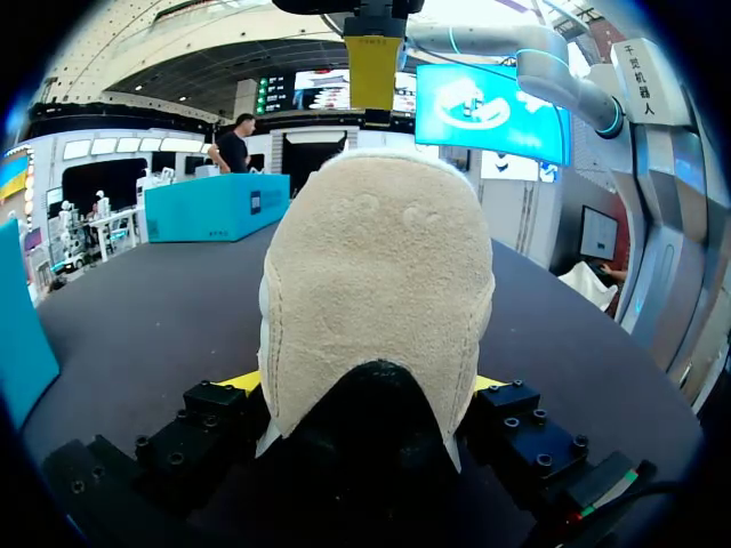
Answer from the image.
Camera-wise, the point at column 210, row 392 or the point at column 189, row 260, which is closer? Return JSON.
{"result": "point at column 210, row 392"}
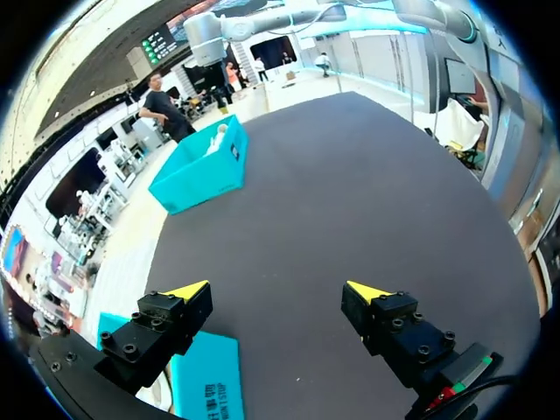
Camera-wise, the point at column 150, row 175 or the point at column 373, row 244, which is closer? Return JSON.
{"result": "point at column 373, row 244"}
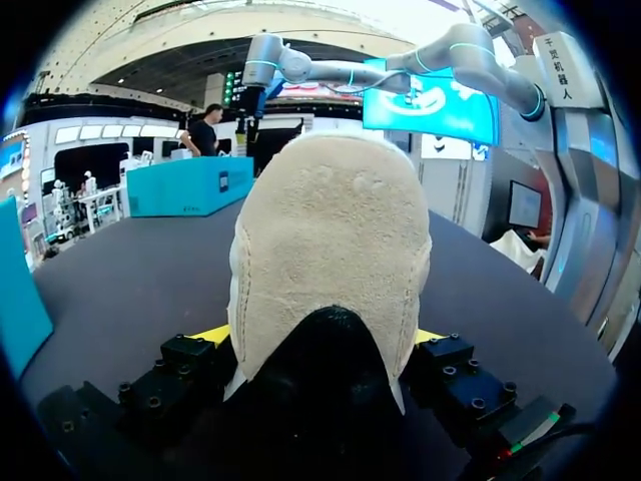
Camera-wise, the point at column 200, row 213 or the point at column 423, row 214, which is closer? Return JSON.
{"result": "point at column 423, row 214"}
